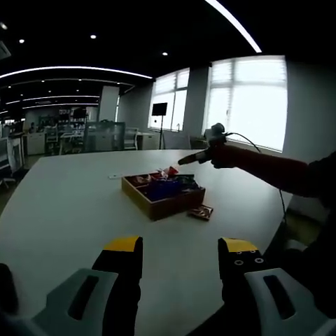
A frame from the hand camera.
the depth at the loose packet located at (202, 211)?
0.392 m

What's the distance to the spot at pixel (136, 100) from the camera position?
5.207 m

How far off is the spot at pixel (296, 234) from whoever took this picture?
1.170 m

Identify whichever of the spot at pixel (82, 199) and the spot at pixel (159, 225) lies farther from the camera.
The spot at pixel (82, 199)

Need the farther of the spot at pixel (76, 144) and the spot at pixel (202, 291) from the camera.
The spot at pixel (76, 144)

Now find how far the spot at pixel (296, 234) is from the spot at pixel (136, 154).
2.056 m

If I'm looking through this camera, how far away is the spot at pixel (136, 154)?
1.082 m

